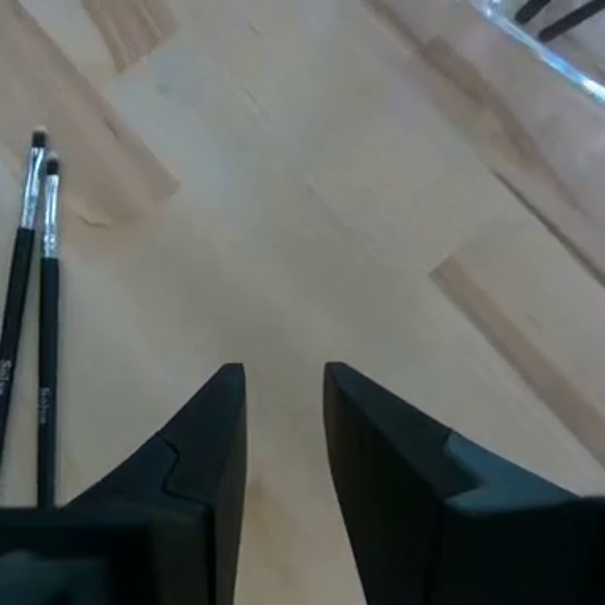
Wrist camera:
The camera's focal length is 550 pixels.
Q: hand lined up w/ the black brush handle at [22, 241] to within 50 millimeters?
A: No.
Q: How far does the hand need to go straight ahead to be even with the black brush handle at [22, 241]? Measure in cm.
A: 8.9 centimeters.
